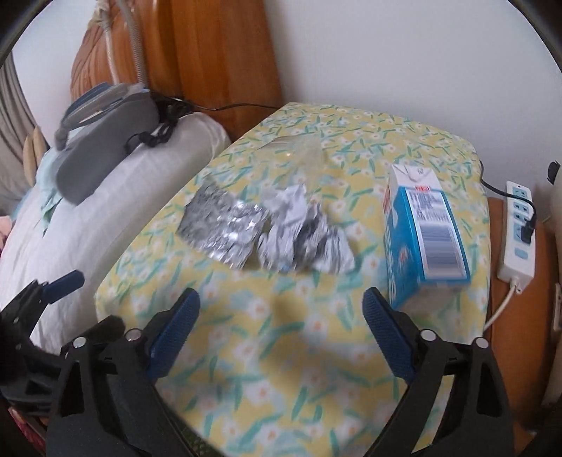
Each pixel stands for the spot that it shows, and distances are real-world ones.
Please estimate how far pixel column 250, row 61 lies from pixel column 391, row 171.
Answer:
I get 34.2 cm.
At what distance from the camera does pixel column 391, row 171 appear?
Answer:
It's 15.6 cm away.
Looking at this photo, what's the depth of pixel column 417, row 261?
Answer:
10.4 cm from the camera.
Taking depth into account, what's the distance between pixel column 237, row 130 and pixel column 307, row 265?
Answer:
Just about 30.4 cm.
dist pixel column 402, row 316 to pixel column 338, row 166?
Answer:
roughly 21.7 cm
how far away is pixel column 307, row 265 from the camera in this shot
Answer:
It's 18.5 cm away.
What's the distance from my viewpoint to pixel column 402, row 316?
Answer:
Around 7.9 cm.
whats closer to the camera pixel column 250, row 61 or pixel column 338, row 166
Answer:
Pixel column 338, row 166, I think.
